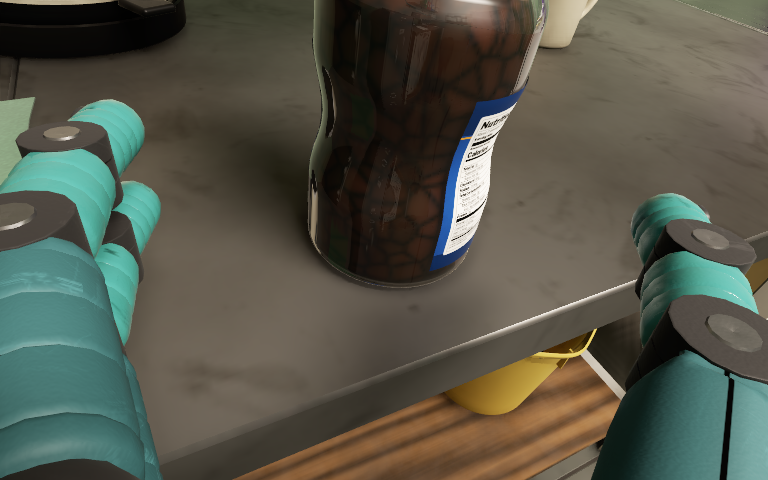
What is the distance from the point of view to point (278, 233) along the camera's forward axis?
0.726ft

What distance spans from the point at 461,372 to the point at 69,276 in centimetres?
16.7

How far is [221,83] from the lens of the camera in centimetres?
33.0

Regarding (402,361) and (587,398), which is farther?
(587,398)

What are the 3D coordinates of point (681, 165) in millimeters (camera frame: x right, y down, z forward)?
(212, -53, 330)

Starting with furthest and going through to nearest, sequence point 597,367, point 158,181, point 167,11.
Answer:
1. point 597,367
2. point 167,11
3. point 158,181

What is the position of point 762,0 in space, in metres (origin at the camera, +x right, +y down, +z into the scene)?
(0.776, -0.491, 0.947)

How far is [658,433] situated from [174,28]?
1.403 ft

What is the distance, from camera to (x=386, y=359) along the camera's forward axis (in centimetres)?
17.7

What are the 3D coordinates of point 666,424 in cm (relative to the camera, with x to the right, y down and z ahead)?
(3.8, 2.5, 6.2)

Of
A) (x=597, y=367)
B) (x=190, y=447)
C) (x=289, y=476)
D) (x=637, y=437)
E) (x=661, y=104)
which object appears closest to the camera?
(x=637, y=437)

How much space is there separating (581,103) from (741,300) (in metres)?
0.34

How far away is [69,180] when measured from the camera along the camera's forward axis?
83mm

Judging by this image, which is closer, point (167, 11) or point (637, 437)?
point (637, 437)

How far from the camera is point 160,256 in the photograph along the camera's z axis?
0.658 feet

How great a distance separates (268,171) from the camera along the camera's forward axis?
0.26 meters

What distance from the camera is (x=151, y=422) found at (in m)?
0.15

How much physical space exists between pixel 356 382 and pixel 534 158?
20.8cm

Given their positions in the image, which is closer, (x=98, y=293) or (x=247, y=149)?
(x=98, y=293)

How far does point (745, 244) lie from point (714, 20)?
0.80 metres

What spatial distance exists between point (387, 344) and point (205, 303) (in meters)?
0.07

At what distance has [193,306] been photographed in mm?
183

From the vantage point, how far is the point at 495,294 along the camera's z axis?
0.690 feet
